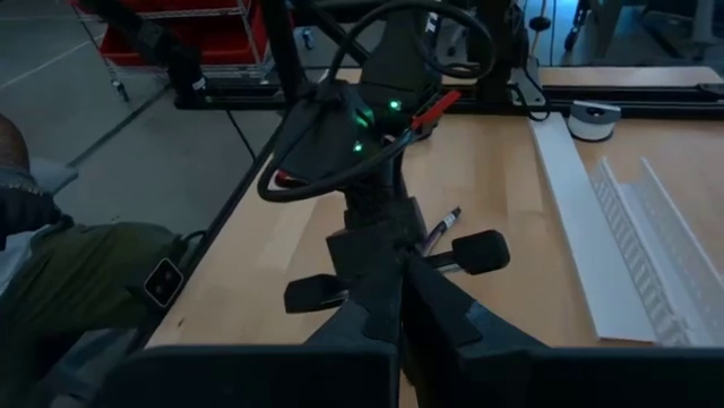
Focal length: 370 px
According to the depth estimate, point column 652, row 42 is 7.0 ft from the camera.
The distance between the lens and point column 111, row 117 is 7.8 ft.
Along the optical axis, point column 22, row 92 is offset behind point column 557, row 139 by 7.5 ft.
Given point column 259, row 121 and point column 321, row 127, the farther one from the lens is point column 259, row 121.
